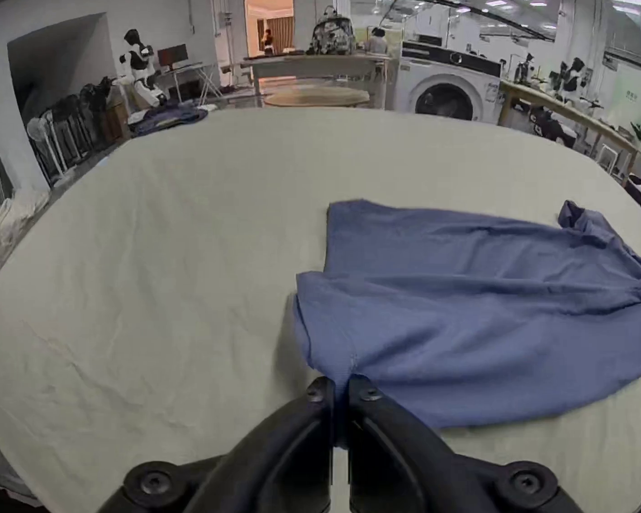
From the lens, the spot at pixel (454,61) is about 39 inches away.
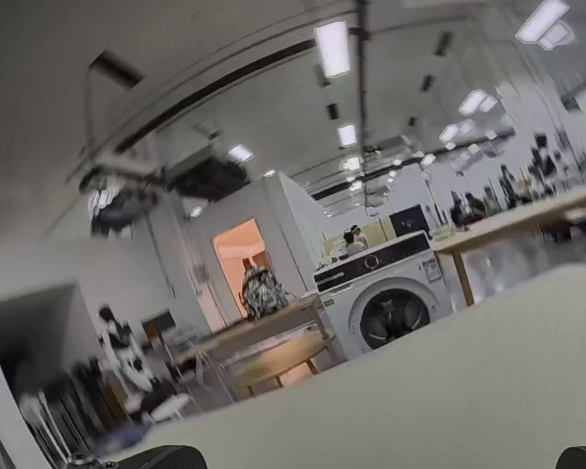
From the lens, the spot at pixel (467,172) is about 244 inches away.
